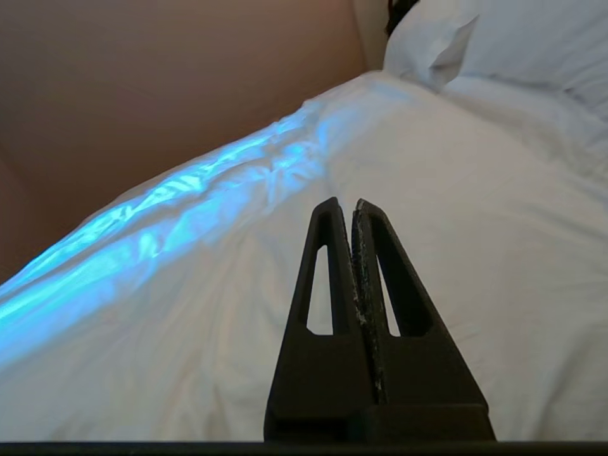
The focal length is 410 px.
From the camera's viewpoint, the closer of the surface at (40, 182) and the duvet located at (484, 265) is the duvet located at (484, 265).
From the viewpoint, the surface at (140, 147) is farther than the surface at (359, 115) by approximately 1.71 m.
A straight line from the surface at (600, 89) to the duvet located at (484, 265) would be 0.38 m long.
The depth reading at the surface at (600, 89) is 0.59 m.
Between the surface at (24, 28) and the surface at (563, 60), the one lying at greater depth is the surface at (24, 28).
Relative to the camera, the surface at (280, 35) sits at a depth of 2.59 m.
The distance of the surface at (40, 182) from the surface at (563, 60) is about 3.16 m.
